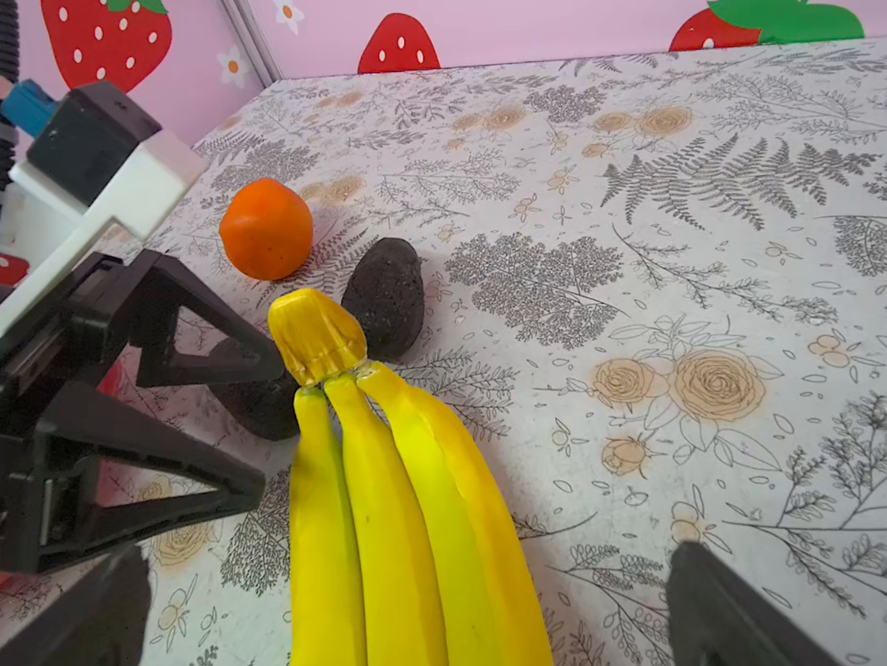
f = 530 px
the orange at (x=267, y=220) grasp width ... 70 mm
